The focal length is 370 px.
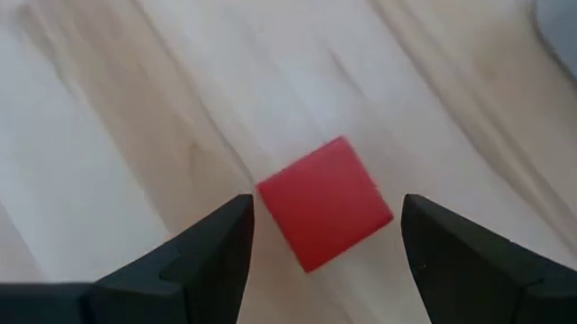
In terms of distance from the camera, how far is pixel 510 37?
0.14m

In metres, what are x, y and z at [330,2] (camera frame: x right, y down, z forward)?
(0.016, -0.062, 0.142)

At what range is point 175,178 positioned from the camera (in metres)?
0.13

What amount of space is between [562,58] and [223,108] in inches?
5.16

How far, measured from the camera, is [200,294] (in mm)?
66

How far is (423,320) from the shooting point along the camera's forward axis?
13.0 cm

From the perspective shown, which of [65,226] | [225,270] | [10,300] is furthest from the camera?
[65,226]

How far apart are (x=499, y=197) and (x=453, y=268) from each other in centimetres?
7.1

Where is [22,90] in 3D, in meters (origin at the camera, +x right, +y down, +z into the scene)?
(-0.098, -0.026, 0.136)

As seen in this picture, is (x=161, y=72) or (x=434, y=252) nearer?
(x=434, y=252)

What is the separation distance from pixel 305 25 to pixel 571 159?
0.11 meters

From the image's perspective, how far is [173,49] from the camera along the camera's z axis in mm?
138

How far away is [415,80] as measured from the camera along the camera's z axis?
0.14 meters

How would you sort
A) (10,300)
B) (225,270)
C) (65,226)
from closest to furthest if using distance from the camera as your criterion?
1. (10,300)
2. (225,270)
3. (65,226)

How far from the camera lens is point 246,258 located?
0.10 m

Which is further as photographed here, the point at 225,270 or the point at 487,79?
the point at 487,79

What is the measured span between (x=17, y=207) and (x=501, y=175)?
0.17m

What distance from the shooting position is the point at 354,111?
0.14 meters

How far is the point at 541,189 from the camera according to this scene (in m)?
0.14

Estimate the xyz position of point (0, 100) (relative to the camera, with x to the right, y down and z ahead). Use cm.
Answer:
(-10.5, -2.2, 13.5)

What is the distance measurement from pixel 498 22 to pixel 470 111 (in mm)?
39

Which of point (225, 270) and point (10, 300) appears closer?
point (10, 300)
